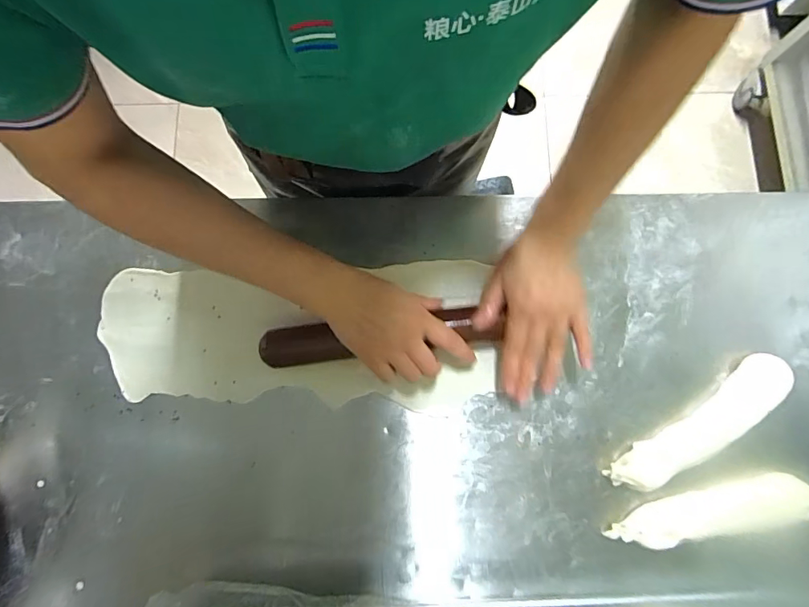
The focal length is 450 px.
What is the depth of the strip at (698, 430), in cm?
45.0
